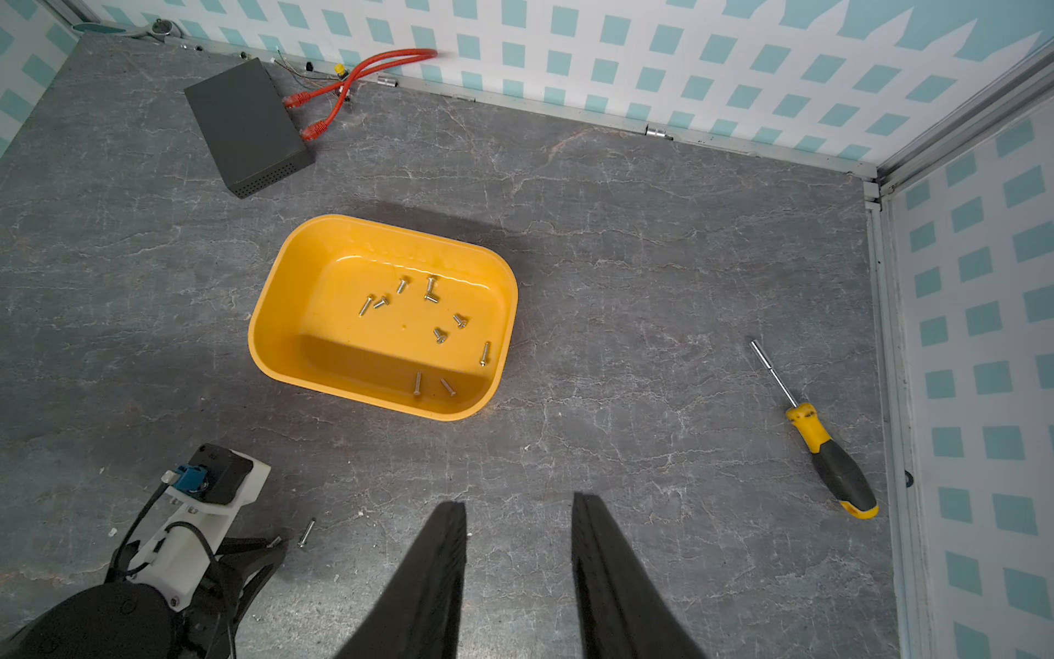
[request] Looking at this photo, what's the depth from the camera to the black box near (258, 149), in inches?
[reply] 17.7
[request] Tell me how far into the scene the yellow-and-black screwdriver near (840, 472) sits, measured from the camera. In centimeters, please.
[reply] 36.2
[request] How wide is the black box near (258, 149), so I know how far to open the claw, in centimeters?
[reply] 10.0
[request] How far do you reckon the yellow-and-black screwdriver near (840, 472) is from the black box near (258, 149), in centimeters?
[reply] 72.1
